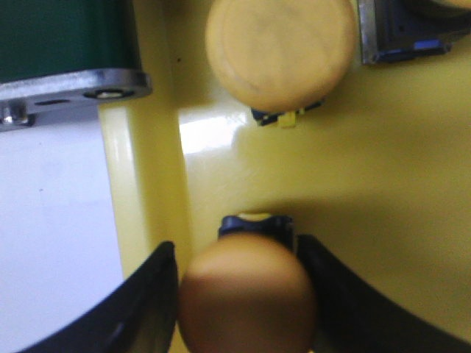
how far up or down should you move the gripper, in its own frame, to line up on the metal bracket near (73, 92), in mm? up 53 mm
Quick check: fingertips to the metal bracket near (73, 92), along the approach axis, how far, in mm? about 14 mm
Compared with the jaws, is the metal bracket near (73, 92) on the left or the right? left
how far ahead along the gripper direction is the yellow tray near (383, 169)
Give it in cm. about 6 cm
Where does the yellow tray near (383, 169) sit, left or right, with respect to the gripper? right
